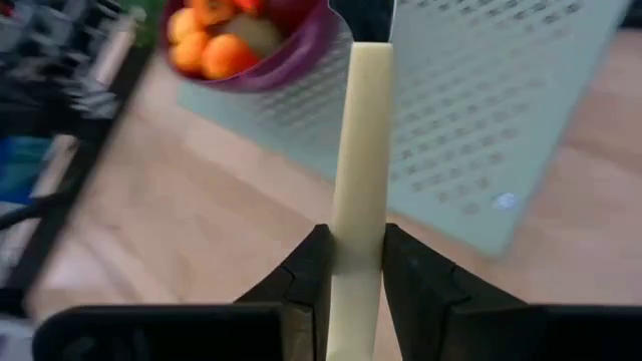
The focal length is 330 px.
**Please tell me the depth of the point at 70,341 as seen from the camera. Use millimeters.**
36 mm

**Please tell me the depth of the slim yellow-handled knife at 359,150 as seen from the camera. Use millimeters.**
93 mm

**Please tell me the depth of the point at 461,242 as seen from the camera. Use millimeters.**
319 mm

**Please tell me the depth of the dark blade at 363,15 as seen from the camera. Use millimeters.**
108 mm

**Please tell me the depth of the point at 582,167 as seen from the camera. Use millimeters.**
290 mm

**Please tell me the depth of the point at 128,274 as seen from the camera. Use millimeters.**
522 mm

